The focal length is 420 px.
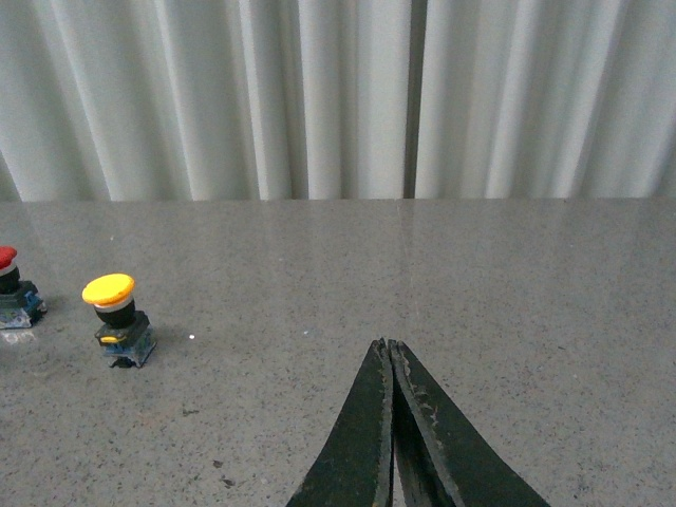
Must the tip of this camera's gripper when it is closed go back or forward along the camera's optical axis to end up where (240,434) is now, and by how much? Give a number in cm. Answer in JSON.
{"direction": "forward", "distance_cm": 20.1}

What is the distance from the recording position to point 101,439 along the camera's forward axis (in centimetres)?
29.9

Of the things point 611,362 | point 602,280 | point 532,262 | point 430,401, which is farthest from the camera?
point 532,262

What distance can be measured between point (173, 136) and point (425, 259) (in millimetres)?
464

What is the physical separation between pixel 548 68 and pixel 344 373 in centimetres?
54.1

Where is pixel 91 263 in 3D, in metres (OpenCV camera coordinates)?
(-0.308, 0.006, 0.519)

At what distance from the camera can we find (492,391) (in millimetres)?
332

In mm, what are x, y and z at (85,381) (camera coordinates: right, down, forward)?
(-211, 103, 347)

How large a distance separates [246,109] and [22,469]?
544 mm

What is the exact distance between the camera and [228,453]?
28.8 centimetres

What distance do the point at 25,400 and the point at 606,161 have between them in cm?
80.5

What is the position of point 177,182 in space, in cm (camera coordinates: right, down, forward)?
(-28.2, -13.4, 73.6)

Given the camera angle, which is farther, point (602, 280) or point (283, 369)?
point (602, 280)

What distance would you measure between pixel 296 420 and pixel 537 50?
0.583 meters

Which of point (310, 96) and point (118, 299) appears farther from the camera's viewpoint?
point (310, 96)

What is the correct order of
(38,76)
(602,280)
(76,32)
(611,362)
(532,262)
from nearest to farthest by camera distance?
1. (611,362)
2. (602,280)
3. (532,262)
4. (76,32)
5. (38,76)

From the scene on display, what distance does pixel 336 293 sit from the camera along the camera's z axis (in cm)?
45.4

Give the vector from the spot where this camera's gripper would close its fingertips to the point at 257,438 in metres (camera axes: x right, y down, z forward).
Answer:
(-0.066, 0.106, 0.198)

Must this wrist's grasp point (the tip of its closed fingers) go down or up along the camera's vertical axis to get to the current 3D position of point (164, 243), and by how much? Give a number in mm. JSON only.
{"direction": "up", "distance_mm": 43}

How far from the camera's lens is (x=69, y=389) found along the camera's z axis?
1.116ft

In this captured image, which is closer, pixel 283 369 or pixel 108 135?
pixel 283 369

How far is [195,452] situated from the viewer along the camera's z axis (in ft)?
0.950

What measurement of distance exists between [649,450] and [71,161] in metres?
0.852

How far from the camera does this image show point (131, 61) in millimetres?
633

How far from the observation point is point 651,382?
336mm

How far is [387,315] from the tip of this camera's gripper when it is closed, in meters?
0.323

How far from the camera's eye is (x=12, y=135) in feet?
2.169
